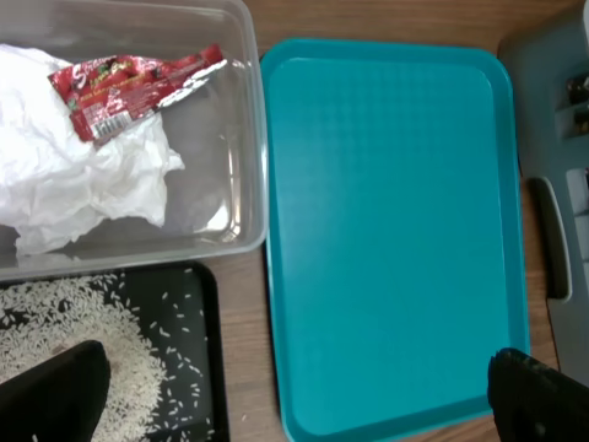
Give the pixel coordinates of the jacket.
I don't see the jacket anywhere in the frame.
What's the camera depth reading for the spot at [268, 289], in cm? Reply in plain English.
The camera is 38.8 centimeters from the spot at [268, 289].
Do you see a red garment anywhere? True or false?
False.
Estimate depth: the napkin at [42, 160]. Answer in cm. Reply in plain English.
31.9 centimeters from the camera.
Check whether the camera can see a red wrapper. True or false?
True.
